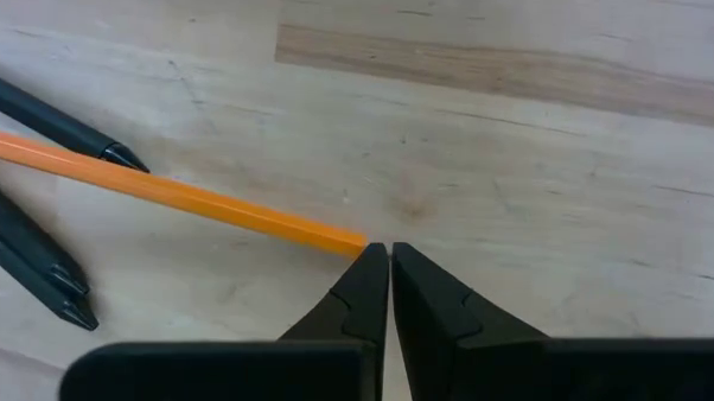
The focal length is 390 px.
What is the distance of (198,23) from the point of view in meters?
0.111

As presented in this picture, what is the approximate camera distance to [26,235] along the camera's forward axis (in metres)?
0.138

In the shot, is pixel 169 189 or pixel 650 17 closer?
pixel 650 17

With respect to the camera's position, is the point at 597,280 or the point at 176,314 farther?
the point at 176,314

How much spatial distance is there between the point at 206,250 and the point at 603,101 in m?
0.120

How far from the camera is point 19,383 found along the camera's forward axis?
0.166 meters

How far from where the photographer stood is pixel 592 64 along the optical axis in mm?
89

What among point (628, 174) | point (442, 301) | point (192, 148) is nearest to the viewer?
point (442, 301)

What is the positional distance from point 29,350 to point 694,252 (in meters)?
0.233

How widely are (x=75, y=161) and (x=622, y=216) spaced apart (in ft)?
0.487

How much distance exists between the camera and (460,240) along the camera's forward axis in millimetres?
106

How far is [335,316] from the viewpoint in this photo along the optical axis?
0.213 feet

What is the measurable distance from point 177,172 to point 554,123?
0.361ft

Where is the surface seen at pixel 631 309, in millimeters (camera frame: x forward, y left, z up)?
(98, -71, -28)

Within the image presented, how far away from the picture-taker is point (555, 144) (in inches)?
3.73

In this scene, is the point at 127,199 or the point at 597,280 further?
the point at 127,199

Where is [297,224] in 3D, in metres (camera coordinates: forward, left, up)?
(0.111, 0.017, -0.007)

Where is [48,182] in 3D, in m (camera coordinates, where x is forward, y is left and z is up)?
(0.138, 0.111, 0.007)

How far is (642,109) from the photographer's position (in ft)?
0.290

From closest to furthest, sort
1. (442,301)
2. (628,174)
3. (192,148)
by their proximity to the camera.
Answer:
(442,301) → (628,174) → (192,148)

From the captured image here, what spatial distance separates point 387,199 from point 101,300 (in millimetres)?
116

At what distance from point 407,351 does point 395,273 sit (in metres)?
0.018

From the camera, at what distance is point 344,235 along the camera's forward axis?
0.111 m
